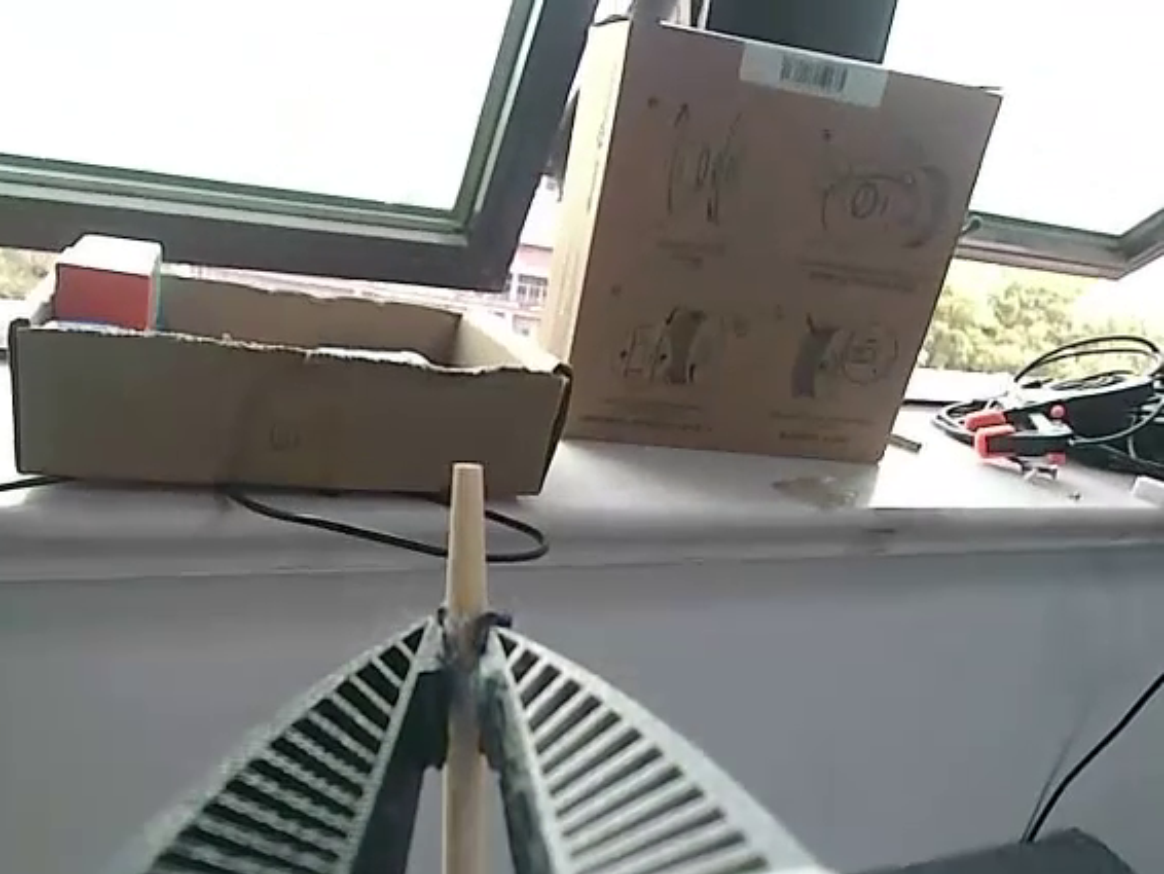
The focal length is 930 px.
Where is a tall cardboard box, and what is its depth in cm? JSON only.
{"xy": [764, 206], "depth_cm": 42.9}
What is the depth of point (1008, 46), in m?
0.870
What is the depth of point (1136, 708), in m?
0.623
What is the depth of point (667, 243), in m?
0.427
